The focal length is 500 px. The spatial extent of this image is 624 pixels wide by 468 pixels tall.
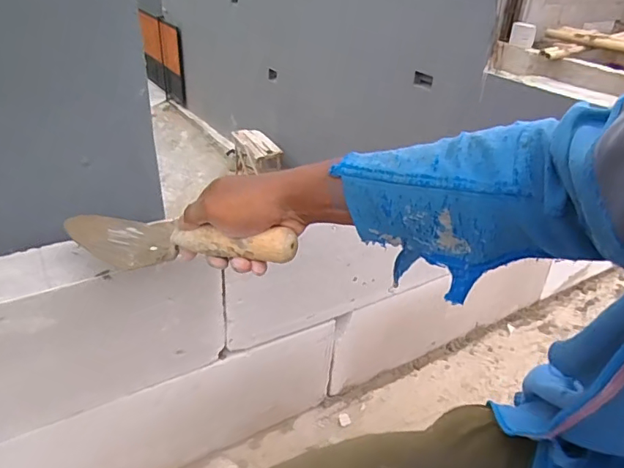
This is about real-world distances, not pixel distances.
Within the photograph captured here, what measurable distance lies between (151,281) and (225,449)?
0.39 m

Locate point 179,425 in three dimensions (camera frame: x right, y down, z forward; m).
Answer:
(-0.202, 0.291, 0.756)

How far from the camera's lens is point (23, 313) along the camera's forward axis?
21.48 inches

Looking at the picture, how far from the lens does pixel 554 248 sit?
40.1 cm

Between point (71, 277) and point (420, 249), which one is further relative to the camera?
point (71, 277)

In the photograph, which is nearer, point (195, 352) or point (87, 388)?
point (87, 388)

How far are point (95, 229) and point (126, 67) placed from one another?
0.23 m

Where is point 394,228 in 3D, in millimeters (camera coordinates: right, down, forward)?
(74, -5, 447)

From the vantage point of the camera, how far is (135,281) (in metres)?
0.60

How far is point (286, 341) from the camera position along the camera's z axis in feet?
2.61

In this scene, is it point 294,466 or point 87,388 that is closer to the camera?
point 294,466

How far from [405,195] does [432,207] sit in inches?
0.97

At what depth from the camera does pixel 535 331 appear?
3.793 feet

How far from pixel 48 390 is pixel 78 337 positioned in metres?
0.08

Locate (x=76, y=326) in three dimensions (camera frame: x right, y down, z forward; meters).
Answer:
(-0.277, 0.109, 0.588)

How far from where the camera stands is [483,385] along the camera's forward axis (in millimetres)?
1008

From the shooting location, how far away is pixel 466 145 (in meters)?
0.41

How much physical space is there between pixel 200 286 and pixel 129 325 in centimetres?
9.9

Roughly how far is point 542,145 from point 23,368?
0.59m

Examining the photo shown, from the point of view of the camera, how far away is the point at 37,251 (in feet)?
1.97

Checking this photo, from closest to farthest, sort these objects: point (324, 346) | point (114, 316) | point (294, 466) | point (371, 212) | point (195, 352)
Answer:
point (371, 212) < point (294, 466) < point (114, 316) < point (195, 352) < point (324, 346)

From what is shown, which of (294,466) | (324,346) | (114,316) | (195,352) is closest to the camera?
(294,466)

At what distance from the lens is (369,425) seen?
89.9 cm
